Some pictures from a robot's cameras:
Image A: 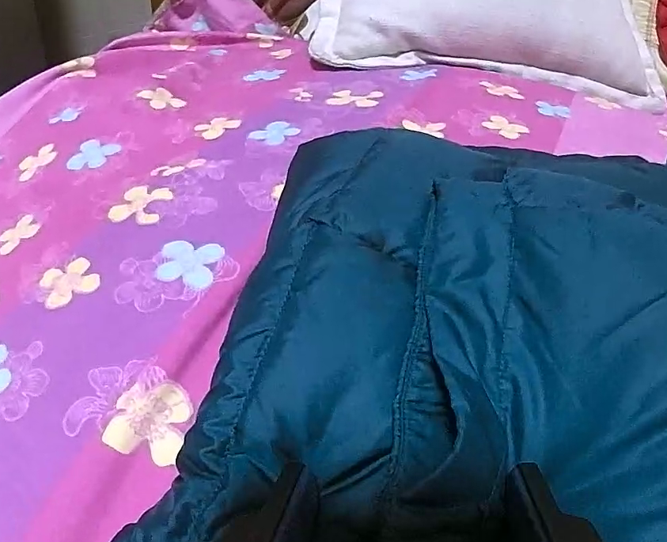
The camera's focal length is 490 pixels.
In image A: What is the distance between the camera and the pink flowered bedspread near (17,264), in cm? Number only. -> 25.5
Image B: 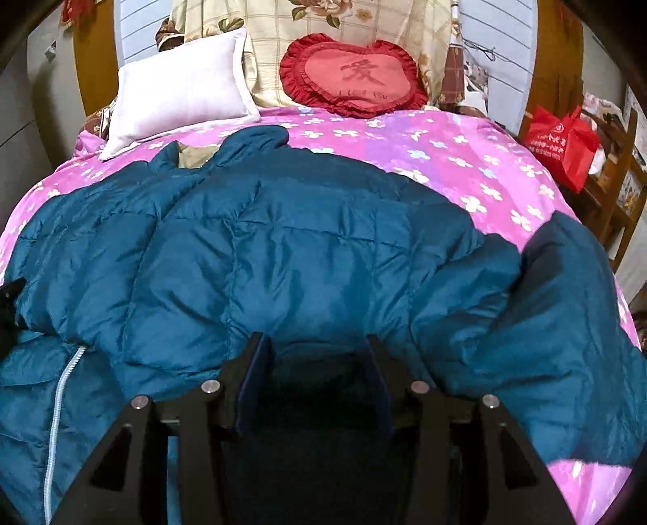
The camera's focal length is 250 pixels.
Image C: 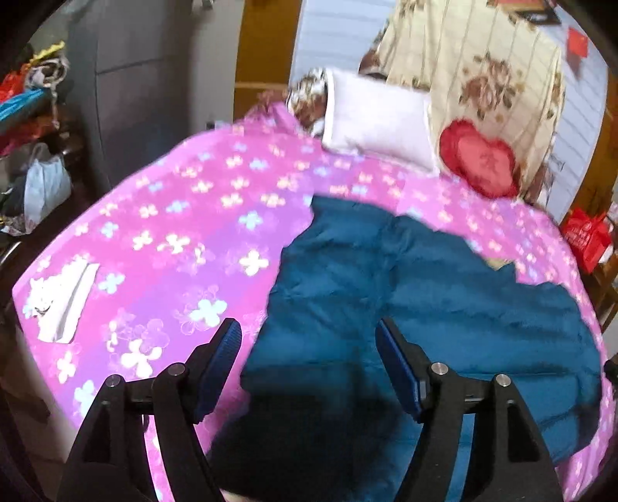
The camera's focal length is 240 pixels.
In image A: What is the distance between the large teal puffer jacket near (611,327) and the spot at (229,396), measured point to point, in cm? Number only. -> 10.2
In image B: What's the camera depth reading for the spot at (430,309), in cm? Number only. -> 11.9
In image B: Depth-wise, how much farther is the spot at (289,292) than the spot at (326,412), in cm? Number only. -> 2.7
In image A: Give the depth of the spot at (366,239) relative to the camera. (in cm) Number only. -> 15.3
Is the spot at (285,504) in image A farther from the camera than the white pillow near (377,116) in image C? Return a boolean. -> False
